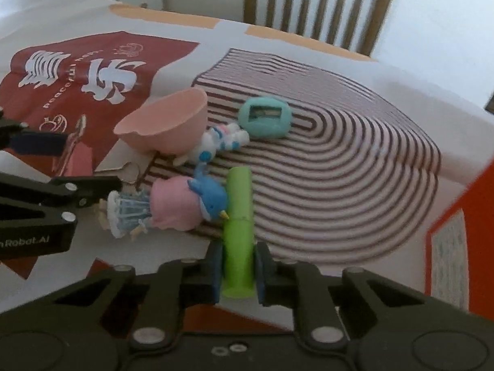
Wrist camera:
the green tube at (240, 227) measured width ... 1.5 cm
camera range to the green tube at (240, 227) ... 14.9 cm
